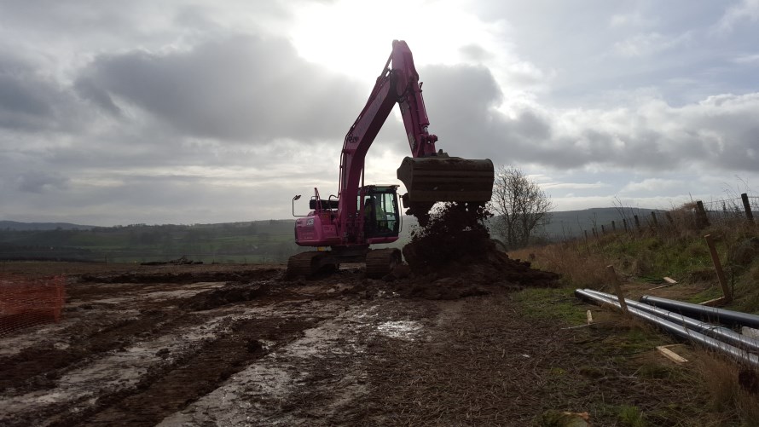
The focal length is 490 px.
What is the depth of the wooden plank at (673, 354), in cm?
470.5
